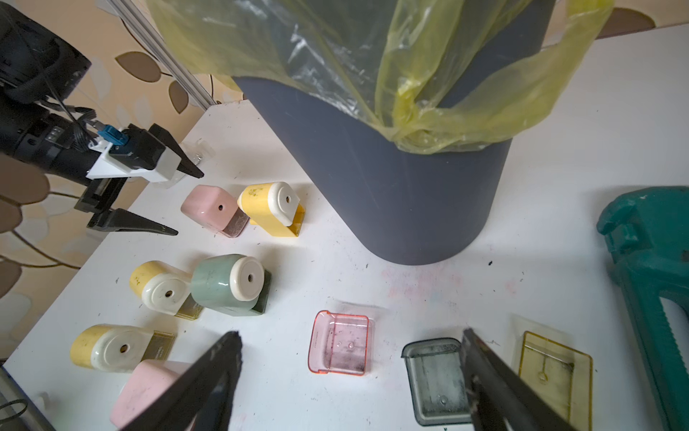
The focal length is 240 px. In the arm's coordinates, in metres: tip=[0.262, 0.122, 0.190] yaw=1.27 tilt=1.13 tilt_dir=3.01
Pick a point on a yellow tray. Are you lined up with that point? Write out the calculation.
Yellow tray: at (555, 369)
Going straight down, the gripper lands at: (414, 382)
Error right in the image ≈ 0.120 m
Error up in the image ≈ 0.008 m
Image right, in the arm's axes = (cos(yaw), sin(yaw)) = (cos(1.27), sin(1.27)) = (0.296, 0.955)
Image up, in the arm's axes = (-sin(yaw), cos(yaw)) = (-0.955, 0.296)
Move = error right · image right + error up · image up = 0.120 · (0.296, 0.955) + 0.008 · (-0.955, 0.296) = (0.028, 0.117) m
Target = tip + move = (0.262, 0.122) + (0.028, 0.117) = (0.290, 0.239) m
Distance to move = √(0.028² + 0.117²) = 0.120 m
Lined up (within 0.02 m)? 0.120 ≥ 0.02, so no
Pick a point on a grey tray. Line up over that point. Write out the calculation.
Grey tray: at (432, 381)
Going straight down, the gripper lands at: (414, 382)
Error right in the image ≈ 0.016 m
Error up in the image ≈ 0.001 m
Image right, in the arm's axes = (cos(yaw), sin(yaw)) = (cos(1.27), sin(1.27)) = (0.296, 0.955)
Image up, in the arm's axes = (-sin(yaw), cos(yaw)) = (-0.955, 0.296)
Move = error right · image right + error up · image up = 0.016 · (0.296, 0.955) + 0.001 · (-0.955, 0.296) = (0.004, 0.016) m
Target = tip + move = (0.262, 0.122) + (0.004, 0.016) = (0.266, 0.138) m
Distance to move = √(0.004² + 0.016²) = 0.016 m
Lined up already (within 0.02 m)? 0.016 < 0.02, so yes
